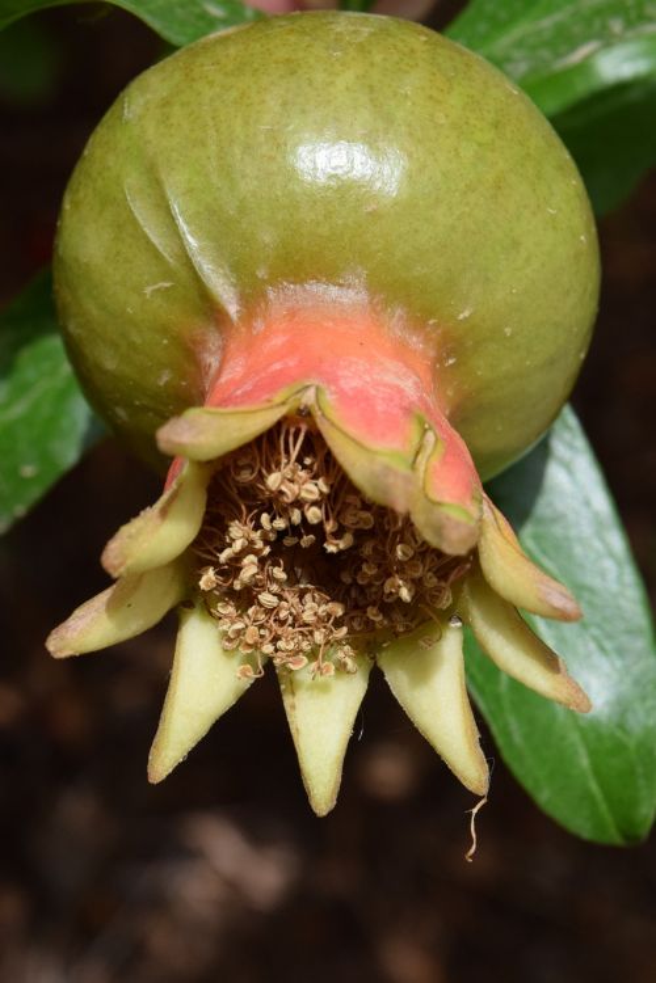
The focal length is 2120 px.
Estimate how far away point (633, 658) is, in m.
0.226
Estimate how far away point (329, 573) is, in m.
0.199
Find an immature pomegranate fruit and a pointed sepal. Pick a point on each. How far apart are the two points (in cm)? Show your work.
Immature pomegranate fruit: pixel (324, 374), depth ≈ 18.0 cm
Pointed sepal: pixel (196, 690), depth ≈ 18.9 cm
Gap in the image plane ≈ 3.0 cm
Depth gap = 18.9 − 18.0 = 0.9 cm
Distance = √(gap in the image plane² + depth gap²) = √(3.0² + 0.9²) = 3.1 cm
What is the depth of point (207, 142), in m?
0.182
